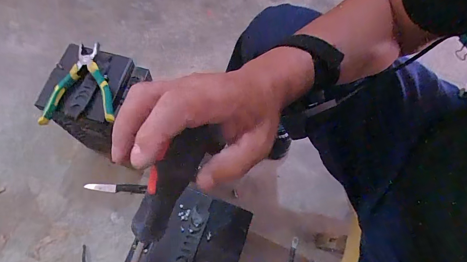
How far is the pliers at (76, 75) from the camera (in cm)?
57.6
